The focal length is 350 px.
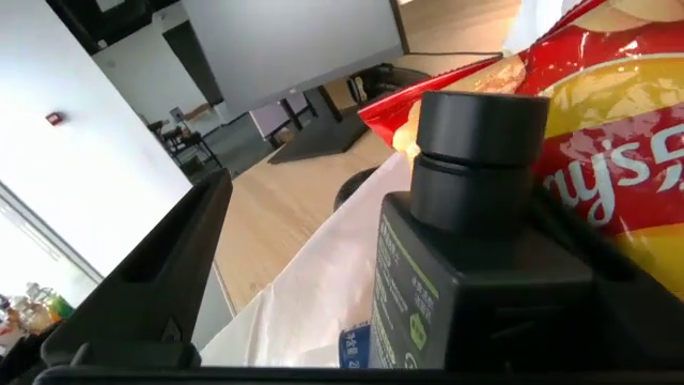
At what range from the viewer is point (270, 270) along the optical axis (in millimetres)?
395

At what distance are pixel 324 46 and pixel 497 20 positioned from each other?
0.252m

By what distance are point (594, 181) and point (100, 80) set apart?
10.042 feet

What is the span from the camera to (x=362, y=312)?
213 mm

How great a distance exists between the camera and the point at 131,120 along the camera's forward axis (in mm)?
2580

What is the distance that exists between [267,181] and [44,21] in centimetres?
268.8

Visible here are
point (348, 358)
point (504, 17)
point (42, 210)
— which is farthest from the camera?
point (42, 210)

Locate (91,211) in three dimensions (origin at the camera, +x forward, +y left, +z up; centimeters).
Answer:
(248.5, 180.6, -12.4)

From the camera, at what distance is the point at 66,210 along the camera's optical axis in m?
2.409

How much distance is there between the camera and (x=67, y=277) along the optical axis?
2.452 m

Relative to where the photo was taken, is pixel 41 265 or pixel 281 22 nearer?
pixel 281 22

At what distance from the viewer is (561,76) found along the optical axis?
0.378 feet

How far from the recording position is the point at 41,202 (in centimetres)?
233.7

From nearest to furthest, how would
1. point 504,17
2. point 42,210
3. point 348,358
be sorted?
1. point 348,358
2. point 504,17
3. point 42,210

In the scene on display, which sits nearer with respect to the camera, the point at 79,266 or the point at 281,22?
the point at 281,22

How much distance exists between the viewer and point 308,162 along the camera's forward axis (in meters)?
0.622

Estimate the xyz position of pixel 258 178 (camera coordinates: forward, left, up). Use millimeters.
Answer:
(679, 164, 31)

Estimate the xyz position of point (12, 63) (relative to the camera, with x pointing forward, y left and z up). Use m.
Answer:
(2.200, 2.104, 0.832)

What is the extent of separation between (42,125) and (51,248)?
83.8 centimetres

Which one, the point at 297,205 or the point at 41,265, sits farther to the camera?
the point at 41,265

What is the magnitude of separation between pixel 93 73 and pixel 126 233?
1.172 metres

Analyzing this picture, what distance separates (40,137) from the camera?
2.295m

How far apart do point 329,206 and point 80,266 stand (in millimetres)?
2785
